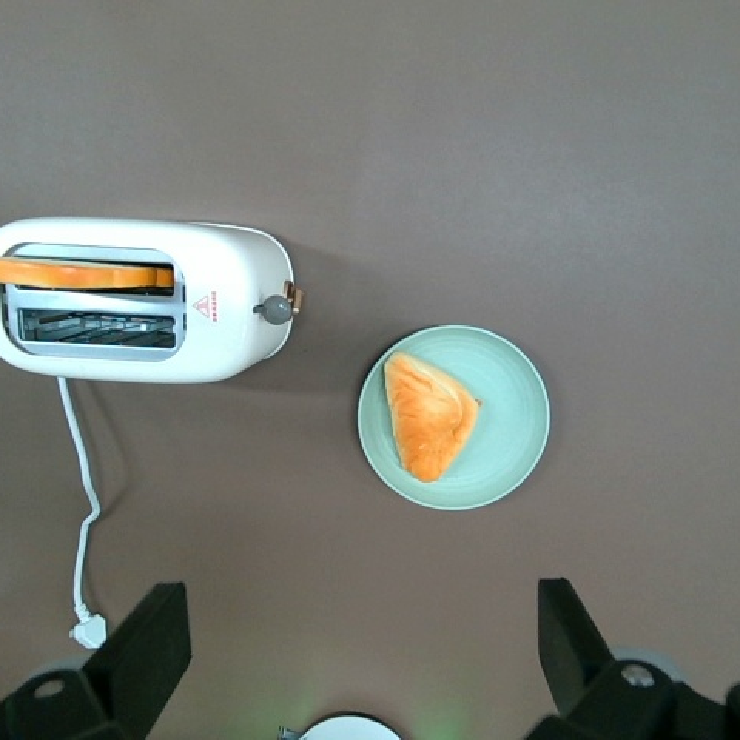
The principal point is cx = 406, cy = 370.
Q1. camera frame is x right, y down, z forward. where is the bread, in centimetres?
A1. -23.0, -6.8, 40.8

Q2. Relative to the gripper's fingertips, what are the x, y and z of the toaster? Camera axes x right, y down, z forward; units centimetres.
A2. -12.3, -8.6, 31.7

